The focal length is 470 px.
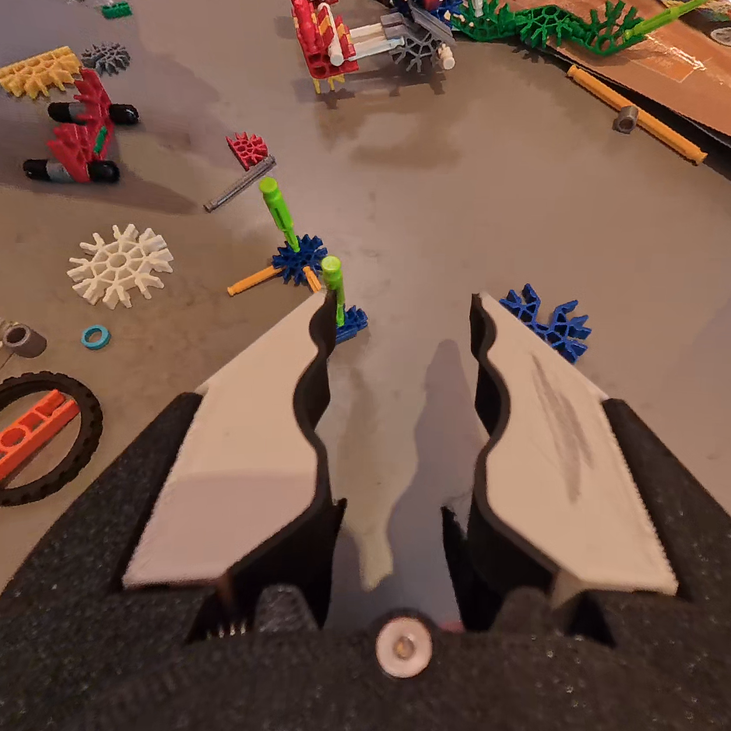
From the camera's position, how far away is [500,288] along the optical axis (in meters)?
0.192

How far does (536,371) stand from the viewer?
9.8 centimetres

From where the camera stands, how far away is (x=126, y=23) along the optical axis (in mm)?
270

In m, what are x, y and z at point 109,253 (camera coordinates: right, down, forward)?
(-0.103, -0.047, 0.201)

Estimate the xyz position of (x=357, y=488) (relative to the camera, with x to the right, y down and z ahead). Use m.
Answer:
(-0.001, 0.041, 0.163)

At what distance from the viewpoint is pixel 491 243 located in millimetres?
201

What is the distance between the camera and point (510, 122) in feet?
0.758

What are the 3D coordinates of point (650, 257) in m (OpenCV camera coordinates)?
(0.128, -0.049, 0.195)

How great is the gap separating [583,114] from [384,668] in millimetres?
270

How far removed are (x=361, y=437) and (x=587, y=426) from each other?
96mm

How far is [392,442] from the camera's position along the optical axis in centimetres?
16.8

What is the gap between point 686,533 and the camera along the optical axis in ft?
0.214

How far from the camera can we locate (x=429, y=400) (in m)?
0.174

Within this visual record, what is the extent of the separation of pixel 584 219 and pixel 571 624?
18.9 cm

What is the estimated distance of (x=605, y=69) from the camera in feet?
0.753
